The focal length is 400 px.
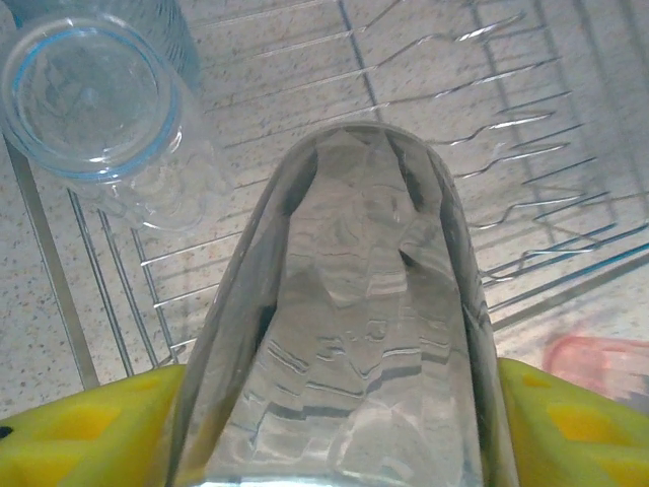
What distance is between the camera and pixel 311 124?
0.317m

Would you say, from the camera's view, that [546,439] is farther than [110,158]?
No

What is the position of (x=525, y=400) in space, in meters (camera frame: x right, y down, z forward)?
(0.037, 0.029, 0.072)

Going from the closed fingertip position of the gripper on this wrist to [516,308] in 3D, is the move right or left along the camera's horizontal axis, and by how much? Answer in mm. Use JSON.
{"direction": "right", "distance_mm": 163}

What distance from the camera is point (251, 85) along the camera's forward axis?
311mm

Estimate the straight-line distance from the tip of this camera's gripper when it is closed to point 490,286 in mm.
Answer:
277

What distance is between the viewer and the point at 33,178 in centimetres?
28.1

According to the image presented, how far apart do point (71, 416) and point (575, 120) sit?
0.423 meters

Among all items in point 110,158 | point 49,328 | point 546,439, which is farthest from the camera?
point 49,328

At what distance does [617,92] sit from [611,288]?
183 mm

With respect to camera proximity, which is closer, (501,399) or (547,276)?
(501,399)

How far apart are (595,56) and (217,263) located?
0.391 metres

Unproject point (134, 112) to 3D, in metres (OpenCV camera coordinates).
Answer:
(-0.068, -0.047, 0.141)

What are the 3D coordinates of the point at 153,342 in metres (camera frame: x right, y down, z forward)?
(-0.125, 0.073, 0.287)

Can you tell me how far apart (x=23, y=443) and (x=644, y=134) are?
1.588ft

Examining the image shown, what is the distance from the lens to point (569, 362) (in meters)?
0.339

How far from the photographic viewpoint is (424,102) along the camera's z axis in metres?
0.334

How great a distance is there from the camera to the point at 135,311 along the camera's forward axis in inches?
11.27

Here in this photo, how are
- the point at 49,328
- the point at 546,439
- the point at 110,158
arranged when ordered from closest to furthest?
the point at 546,439, the point at 110,158, the point at 49,328

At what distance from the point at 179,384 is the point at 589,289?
1.228 ft

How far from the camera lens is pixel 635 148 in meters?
0.366

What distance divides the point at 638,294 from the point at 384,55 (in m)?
0.313

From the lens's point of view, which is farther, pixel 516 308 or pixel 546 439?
pixel 516 308

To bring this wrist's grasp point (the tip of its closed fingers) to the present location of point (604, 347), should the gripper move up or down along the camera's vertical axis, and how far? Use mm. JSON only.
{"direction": "down", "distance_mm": 58}

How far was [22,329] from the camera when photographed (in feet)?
0.898

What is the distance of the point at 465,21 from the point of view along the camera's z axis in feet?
1.136

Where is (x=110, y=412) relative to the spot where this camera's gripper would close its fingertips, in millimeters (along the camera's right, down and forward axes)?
(-39, -4, -24)
